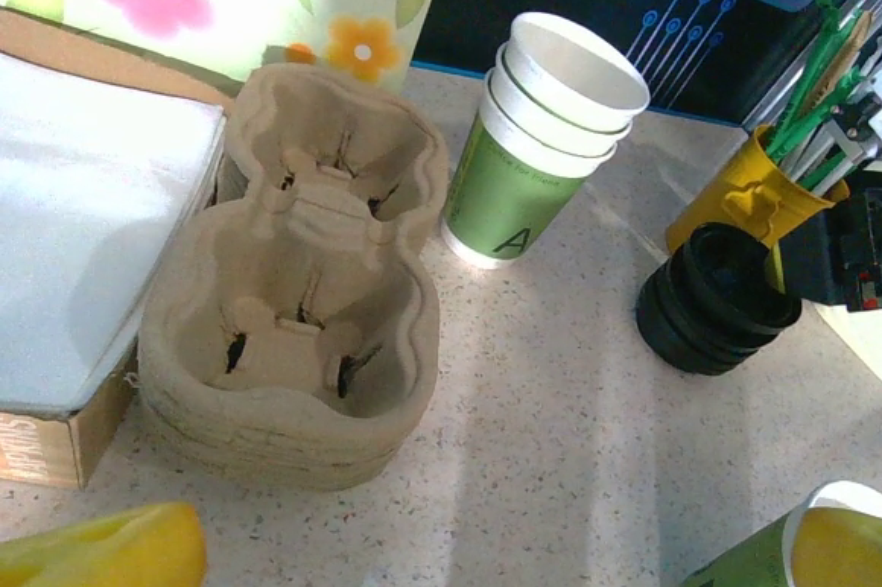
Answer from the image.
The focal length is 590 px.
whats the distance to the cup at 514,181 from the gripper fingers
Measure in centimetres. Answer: 27.7 centimetres.
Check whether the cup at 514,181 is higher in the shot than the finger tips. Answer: Yes.
